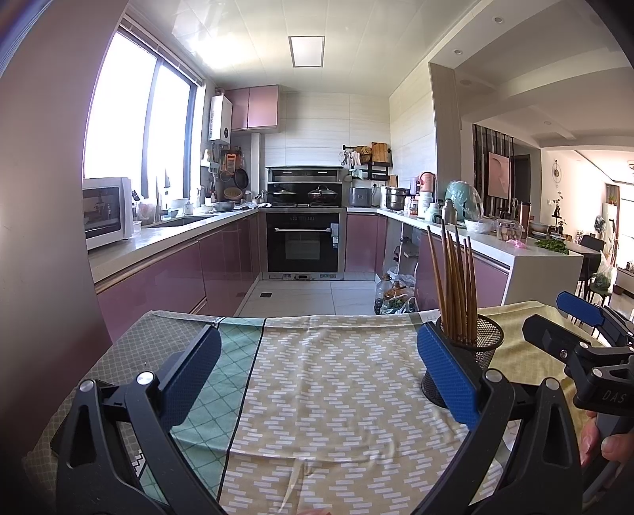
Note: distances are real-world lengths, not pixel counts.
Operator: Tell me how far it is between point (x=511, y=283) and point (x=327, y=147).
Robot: That's roughly 262.8 centimeters.
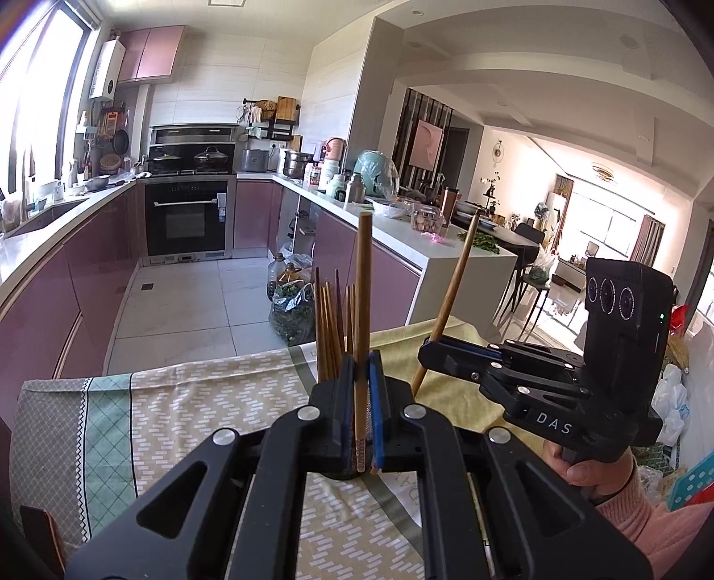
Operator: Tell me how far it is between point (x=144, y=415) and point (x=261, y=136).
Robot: That's roughly 276.8 centimeters.
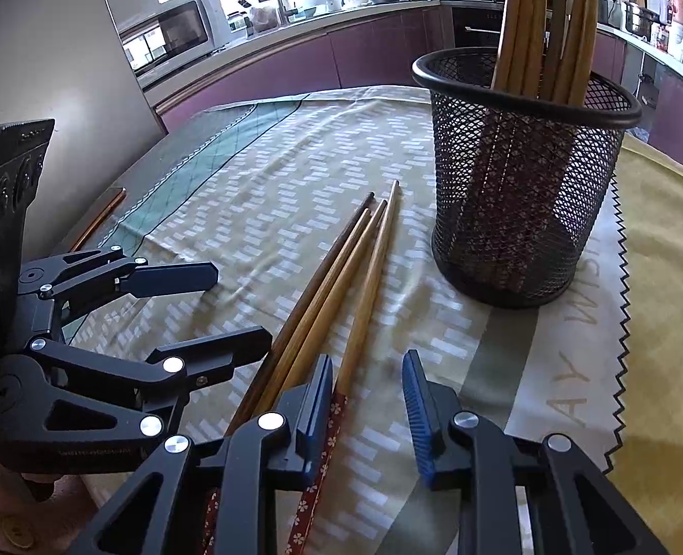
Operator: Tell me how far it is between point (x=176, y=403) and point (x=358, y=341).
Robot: That's roughly 8.0 centimeters.
